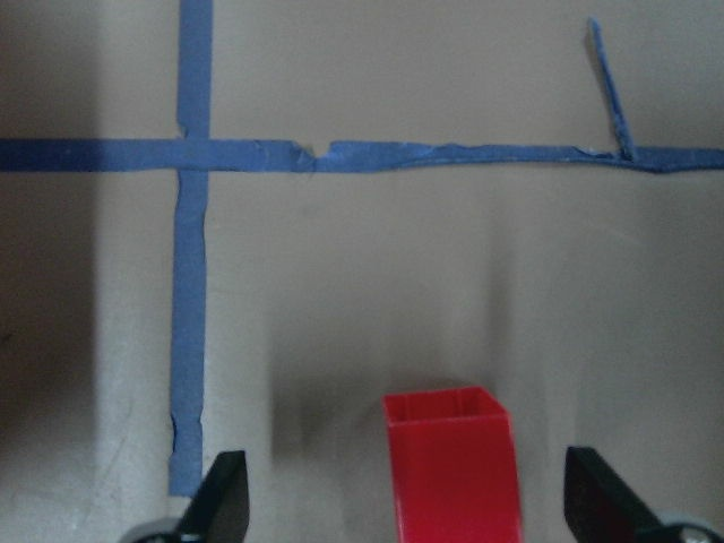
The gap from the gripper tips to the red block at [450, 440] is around 3 centimeters.
